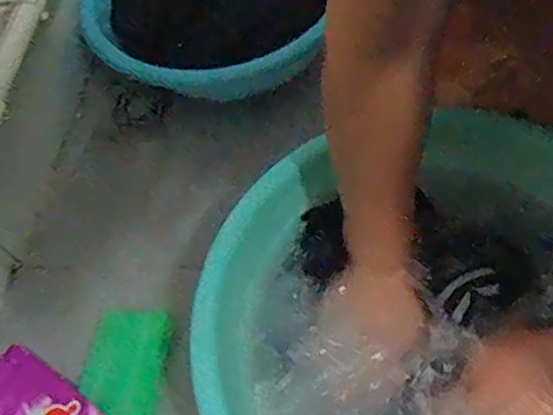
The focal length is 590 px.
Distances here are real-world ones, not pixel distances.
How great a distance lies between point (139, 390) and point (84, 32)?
1.336 ft

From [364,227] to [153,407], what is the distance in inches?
10.45

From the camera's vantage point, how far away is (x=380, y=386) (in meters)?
0.459

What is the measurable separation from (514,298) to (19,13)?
1.822 ft

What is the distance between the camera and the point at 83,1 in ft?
2.403

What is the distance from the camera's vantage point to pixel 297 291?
0.503 metres

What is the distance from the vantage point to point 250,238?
498mm

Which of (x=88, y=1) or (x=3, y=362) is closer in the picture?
(x=3, y=362)

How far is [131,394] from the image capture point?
575mm

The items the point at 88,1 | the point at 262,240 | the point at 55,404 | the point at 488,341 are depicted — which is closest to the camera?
the point at 488,341

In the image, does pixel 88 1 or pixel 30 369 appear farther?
pixel 88 1

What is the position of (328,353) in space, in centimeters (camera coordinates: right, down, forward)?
(4.6, 11.9, 47.6)

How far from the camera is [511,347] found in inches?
17.59

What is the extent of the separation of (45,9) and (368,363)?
504mm

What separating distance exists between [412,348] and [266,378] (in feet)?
0.395

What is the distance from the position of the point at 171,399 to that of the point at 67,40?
42.1 cm

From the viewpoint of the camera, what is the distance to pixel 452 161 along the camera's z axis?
464 millimetres

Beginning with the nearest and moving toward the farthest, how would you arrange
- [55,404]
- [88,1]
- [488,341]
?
[488,341] → [55,404] → [88,1]

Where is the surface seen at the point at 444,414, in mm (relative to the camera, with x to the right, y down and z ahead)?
(132, 160, 440)

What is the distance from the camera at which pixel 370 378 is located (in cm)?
46.2

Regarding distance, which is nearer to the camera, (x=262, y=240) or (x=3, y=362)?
(x=262, y=240)

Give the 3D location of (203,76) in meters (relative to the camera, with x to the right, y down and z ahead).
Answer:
(-0.082, -0.157, 0.718)

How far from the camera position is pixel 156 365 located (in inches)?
23.00
